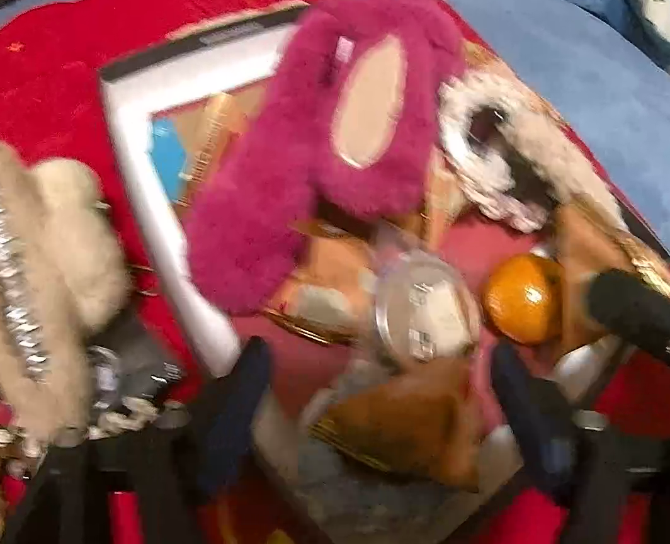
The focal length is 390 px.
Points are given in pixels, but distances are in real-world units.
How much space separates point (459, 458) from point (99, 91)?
0.264 meters

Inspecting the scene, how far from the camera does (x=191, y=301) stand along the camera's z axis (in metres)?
0.154

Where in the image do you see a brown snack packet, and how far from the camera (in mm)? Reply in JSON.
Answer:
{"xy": [417, 427], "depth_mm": 95}

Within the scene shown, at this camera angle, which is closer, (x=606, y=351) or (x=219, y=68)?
(x=606, y=351)

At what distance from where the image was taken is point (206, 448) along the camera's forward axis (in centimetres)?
7.2

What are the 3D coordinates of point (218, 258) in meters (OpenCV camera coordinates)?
(-0.045, -0.005, 0.145)

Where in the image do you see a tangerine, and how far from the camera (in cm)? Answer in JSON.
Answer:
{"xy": [524, 308], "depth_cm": 14.5}

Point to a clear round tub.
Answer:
(423, 308)

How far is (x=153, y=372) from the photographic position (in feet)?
0.436

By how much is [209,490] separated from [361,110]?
0.133 metres

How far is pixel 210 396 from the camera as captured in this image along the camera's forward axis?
0.086 meters

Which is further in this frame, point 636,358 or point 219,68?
point 219,68

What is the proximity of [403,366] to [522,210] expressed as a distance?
0.352 ft

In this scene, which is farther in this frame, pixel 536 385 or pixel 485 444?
pixel 485 444

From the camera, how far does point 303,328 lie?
0.152m

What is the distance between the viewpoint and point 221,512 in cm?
12.2

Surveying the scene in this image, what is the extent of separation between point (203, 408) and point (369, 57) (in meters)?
0.144

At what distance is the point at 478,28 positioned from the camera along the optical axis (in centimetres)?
35.8

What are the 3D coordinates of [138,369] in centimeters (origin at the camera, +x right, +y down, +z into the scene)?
(-7.7, 3.9, 13.3)

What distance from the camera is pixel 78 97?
0.819 feet
